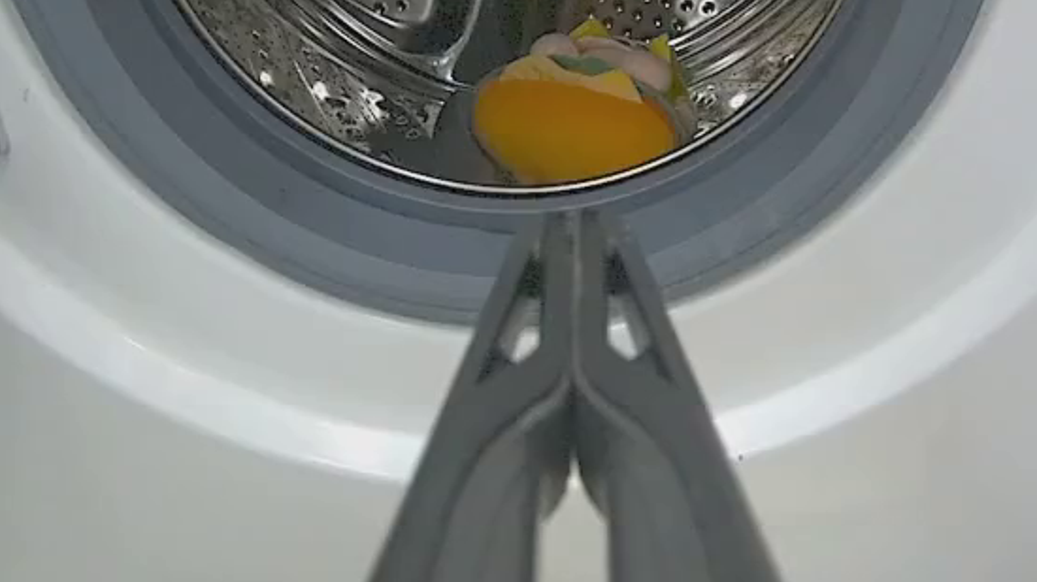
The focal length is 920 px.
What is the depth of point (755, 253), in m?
0.37
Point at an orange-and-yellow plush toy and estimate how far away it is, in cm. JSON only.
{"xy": [577, 112], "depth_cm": 59.4}
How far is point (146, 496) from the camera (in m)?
0.43
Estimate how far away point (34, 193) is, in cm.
36.3
